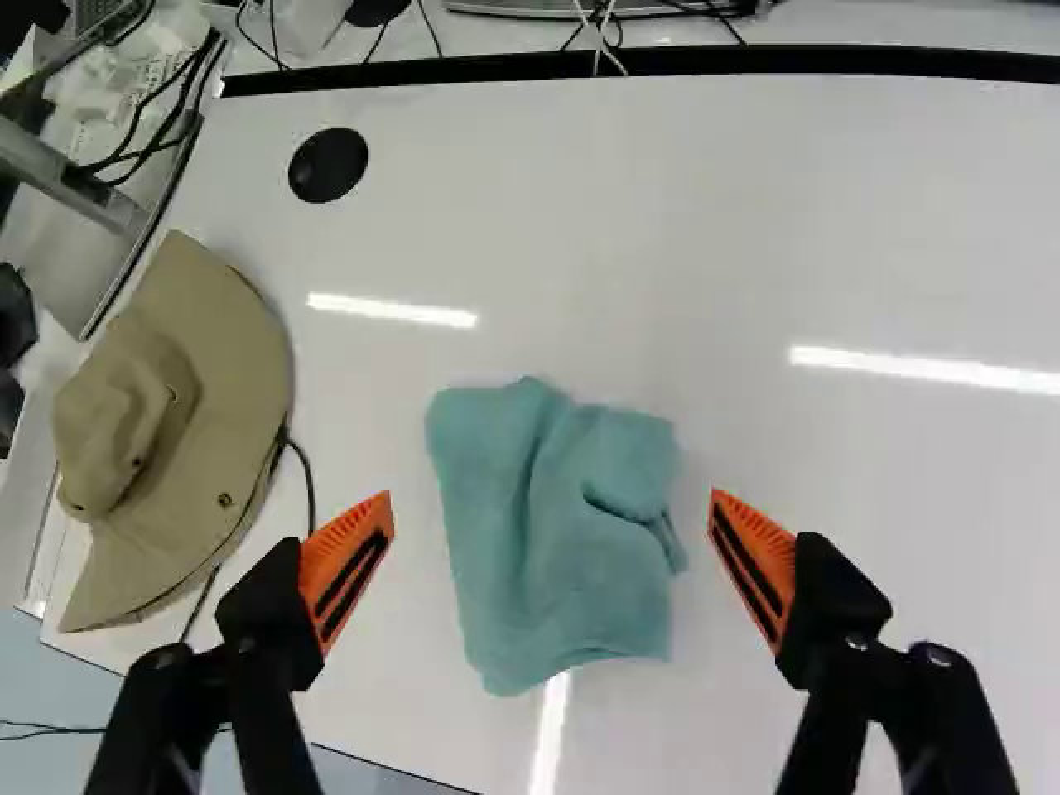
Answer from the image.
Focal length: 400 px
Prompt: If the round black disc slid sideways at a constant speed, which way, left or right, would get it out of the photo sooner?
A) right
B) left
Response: B

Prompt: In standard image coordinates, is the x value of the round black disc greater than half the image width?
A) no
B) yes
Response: A

